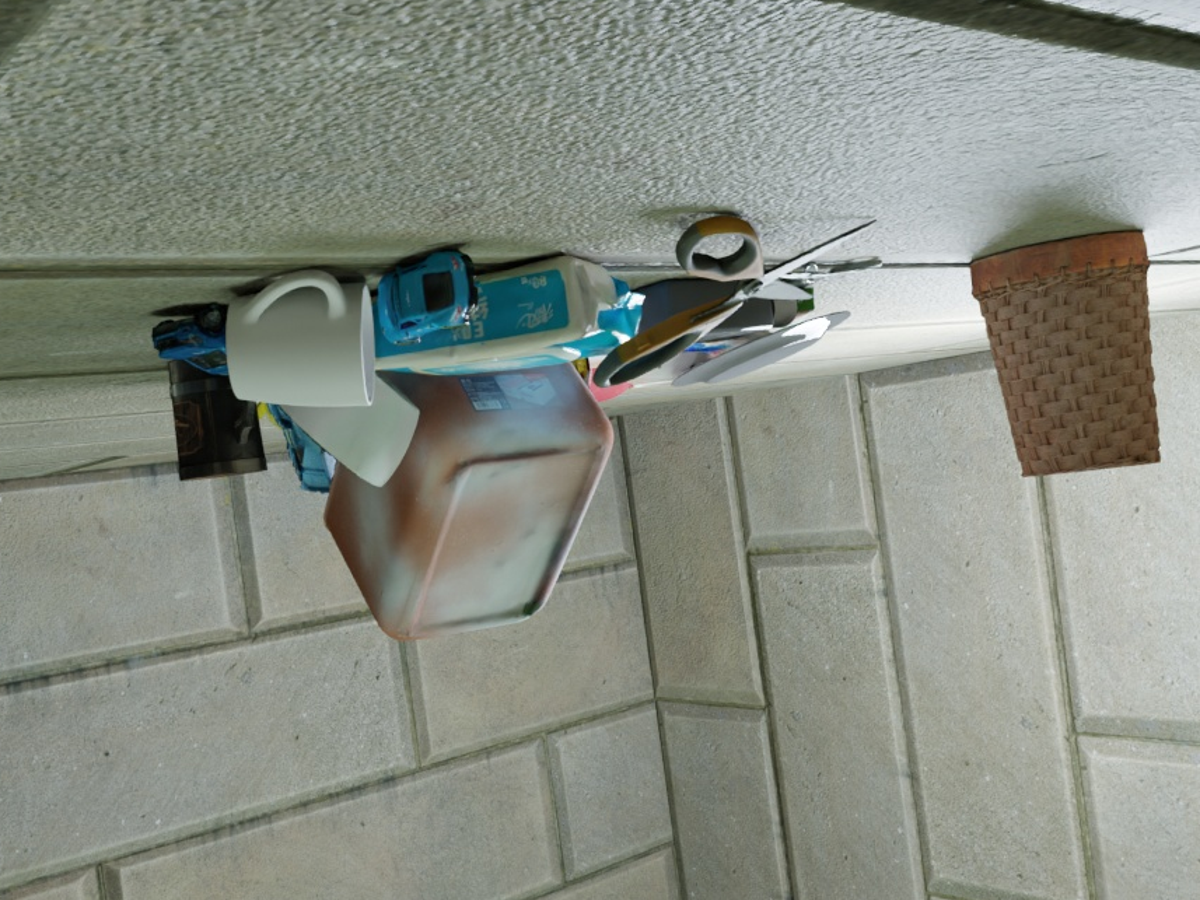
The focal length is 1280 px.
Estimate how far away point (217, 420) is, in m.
1.122
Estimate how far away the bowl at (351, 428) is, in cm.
97.6
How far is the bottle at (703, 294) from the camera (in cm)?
112.8
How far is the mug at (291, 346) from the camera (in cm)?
83.5
